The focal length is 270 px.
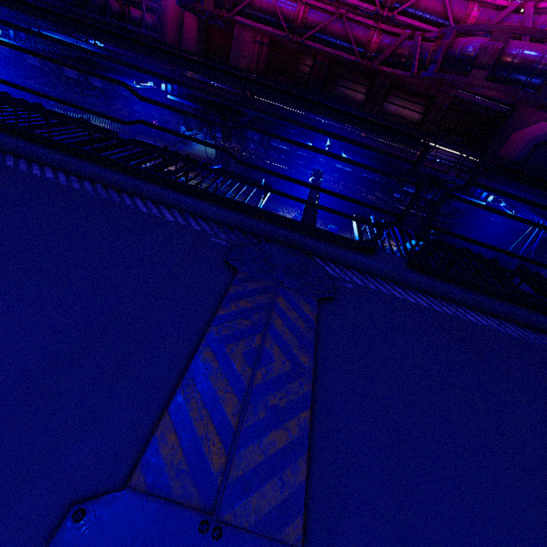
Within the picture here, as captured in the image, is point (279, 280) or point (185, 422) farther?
point (279, 280)

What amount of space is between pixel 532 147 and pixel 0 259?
22.9 meters

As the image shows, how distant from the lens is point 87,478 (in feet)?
3.74

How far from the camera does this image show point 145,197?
3131 mm

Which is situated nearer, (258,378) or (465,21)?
(258,378)

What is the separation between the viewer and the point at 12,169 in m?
2.86

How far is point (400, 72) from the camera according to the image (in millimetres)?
17703

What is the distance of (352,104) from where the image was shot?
75.1 ft

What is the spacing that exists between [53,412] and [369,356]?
6.47 feet

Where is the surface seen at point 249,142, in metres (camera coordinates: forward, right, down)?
(15.81, -1.41, -7.59)

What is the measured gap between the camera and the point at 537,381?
2.45m

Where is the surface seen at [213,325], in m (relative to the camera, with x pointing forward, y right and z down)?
(1.92, -0.42, 0.36)

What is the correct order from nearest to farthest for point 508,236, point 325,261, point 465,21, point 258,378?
point 258,378 < point 325,261 < point 508,236 < point 465,21

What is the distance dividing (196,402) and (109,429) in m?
0.40

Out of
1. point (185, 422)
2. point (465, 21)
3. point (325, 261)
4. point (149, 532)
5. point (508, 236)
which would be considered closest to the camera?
point (149, 532)

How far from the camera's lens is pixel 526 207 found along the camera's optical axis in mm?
13219

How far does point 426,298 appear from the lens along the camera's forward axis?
10.1 feet

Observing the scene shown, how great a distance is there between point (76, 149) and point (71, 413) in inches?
123

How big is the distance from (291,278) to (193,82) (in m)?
18.1

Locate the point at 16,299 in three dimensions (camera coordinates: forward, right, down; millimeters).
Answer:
(1696, -1593, 162)

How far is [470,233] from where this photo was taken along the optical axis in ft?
63.3

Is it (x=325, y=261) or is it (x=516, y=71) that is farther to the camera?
(x=516, y=71)

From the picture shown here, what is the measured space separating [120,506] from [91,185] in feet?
10.1
